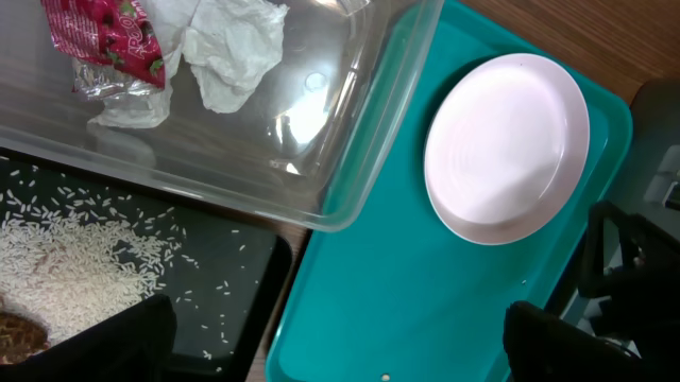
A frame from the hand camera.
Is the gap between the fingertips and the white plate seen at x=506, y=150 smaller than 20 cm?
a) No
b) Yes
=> a
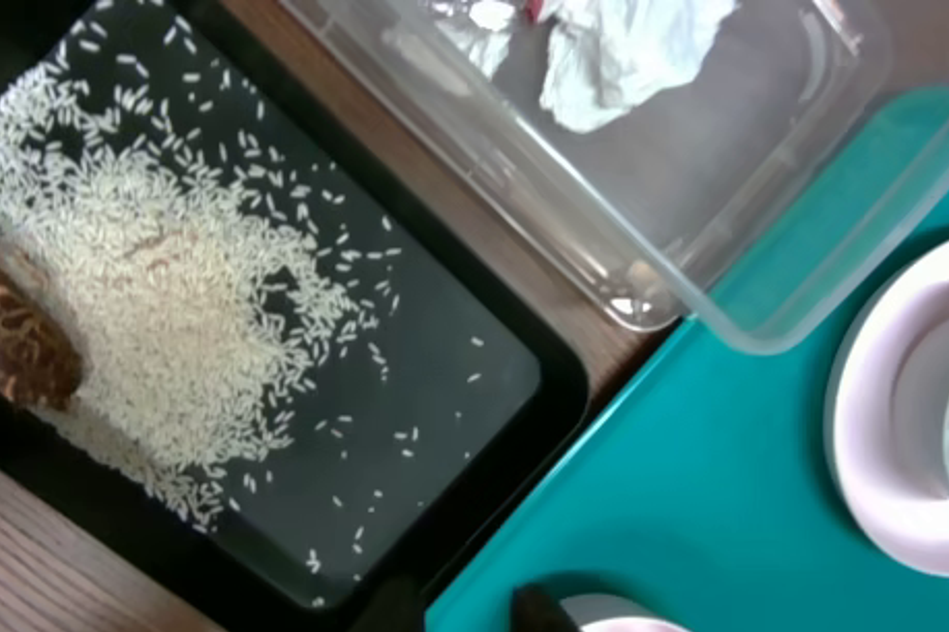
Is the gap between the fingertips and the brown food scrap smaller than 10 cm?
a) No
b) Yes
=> a
